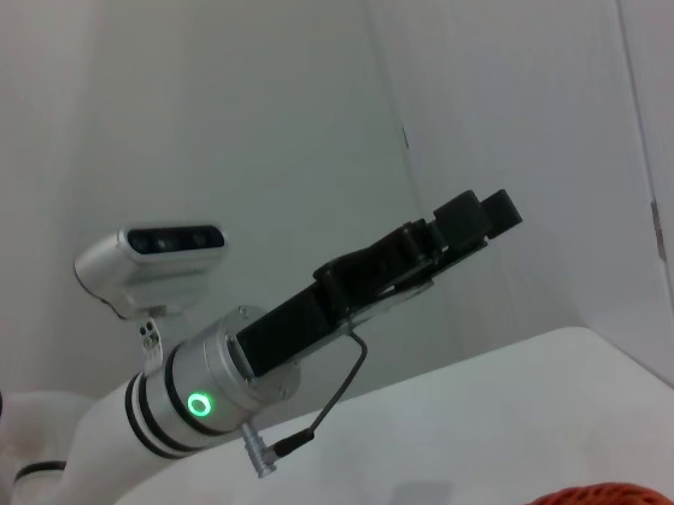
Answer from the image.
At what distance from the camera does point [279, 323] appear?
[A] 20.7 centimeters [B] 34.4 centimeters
B
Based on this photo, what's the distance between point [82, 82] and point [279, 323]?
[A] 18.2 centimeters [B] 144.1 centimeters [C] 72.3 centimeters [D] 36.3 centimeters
C
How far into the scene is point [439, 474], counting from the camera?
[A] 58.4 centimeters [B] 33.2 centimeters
A
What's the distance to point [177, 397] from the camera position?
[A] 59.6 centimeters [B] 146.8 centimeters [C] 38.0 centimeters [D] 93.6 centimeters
C
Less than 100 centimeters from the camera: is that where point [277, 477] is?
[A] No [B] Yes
B
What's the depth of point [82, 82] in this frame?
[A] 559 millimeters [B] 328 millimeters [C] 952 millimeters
C
